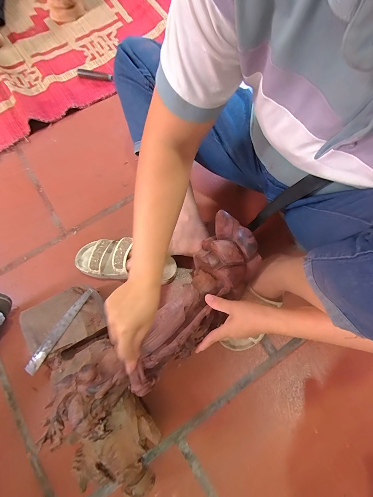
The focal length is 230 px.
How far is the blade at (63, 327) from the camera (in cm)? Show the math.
Edges: (89, 288), (27, 373)
Physical size ≈ 19.8 cm
Size in pixels = √((89 - 27)² + (373 - 288)²) = 105 px
Distance from the camera = focal length × physical size / size in pixels = 230 × 19.8 / 105 = 43.4 cm
